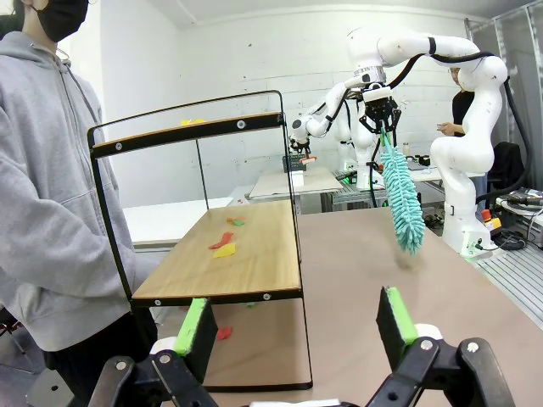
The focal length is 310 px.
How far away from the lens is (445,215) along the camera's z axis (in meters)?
0.924

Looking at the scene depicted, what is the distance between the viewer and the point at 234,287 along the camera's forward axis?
334mm

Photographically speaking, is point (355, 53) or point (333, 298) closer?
point (333, 298)

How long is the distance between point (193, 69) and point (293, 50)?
119.7 centimetres

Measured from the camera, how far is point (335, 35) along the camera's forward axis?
3.176m

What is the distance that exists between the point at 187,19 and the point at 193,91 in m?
0.880

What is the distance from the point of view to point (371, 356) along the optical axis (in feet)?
1.308

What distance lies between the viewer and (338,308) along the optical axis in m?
0.533

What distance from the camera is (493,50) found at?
8.738 feet

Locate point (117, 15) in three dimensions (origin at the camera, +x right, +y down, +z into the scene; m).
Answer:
(-1.158, -1.446, 1.782)

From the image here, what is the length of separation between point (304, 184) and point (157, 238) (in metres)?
1.223

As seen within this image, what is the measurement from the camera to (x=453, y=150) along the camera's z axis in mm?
849

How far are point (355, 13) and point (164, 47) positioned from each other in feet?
7.360

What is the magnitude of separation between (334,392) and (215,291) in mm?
206

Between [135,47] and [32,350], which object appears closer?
[32,350]

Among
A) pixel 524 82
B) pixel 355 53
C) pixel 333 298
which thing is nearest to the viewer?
pixel 333 298

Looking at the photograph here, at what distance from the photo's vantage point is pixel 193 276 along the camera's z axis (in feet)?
1.210

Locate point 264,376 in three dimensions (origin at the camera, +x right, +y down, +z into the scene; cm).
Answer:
(-1.1, 23.8, 39.2)

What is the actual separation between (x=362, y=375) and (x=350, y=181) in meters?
2.086

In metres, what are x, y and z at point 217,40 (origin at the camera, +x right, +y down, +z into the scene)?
(-0.633, -1.964, 3.195)

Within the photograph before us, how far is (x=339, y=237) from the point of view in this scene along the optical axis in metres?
0.868

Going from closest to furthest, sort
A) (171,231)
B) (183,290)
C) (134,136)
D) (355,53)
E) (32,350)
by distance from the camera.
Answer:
(134,136) < (183,290) < (355,53) < (171,231) < (32,350)

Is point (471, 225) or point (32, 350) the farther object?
point (32, 350)
